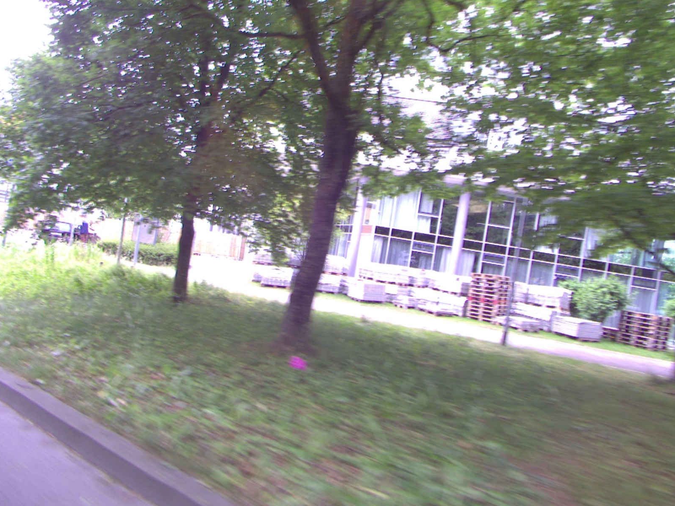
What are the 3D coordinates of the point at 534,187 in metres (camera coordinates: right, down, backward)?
(4.19, -1.35, -8.74)

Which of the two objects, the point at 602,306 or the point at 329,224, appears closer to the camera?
the point at 329,224

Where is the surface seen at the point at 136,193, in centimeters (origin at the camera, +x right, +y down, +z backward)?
(-438, -125, -929)

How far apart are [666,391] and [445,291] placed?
9.92m

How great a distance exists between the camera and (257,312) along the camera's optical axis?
917 centimetres

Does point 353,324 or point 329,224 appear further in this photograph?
point 353,324

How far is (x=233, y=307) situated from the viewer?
30.5 ft

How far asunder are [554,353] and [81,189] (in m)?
10.7

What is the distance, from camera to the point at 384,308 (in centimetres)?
1585

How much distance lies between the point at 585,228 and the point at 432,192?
3.26 meters

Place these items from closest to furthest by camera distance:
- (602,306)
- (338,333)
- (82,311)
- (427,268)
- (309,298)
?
1. (309,298)
2. (82,311)
3. (338,333)
4. (602,306)
5. (427,268)

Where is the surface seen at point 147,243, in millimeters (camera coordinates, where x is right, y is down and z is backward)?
(-9517, -471, -21168)

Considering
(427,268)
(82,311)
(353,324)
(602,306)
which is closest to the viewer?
(82,311)

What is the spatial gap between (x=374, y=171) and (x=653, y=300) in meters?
19.4

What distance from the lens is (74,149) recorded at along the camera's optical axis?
220 inches

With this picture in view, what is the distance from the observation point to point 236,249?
38208mm

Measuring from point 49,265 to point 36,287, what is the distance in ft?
6.37

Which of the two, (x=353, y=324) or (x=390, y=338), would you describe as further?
(x=353, y=324)

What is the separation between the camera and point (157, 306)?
7643 mm

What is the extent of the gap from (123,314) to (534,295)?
14.4 m

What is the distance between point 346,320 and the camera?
996 cm

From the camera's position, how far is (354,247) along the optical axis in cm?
2219

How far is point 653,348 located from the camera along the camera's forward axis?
12.8m
